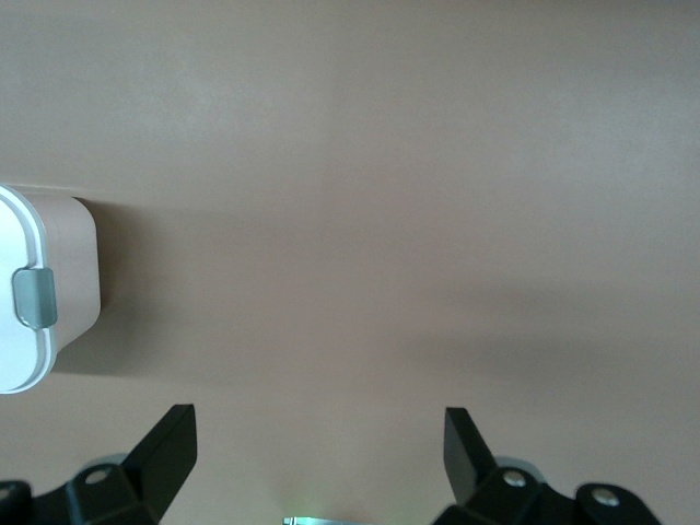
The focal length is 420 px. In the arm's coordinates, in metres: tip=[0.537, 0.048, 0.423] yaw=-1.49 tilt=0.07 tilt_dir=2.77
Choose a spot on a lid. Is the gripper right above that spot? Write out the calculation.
Lid: pixel (27, 290)
Going straight down, the gripper lands at: (351, 251)
Gap right in the picture ~ -0.334 m
Gap up in the picture ~ -0.013 m
Picture right, in the arm's axes = (cos(yaw), sin(yaw)) = (cos(-1.49), sin(-1.49)) = (0.081, -0.997)
Picture up, in the arm's axes = (-sin(yaw), cos(yaw)) = (0.997, 0.081)
Move = gap right * picture right + gap up * picture up = -0.334 * (0.081, -0.997) + (-0.013) * (0.997, 0.081) = (-0.040, 0.332) m
Target = tip + move = (0.537, 0.048) + (-0.040, 0.332) = (0.497, 0.380) m
Distance to move = sqrt((-0.040)**2 + 0.332**2) = 0.334 m
Lined up (within 0.02 m)? 0.334 >= 0.02, so no
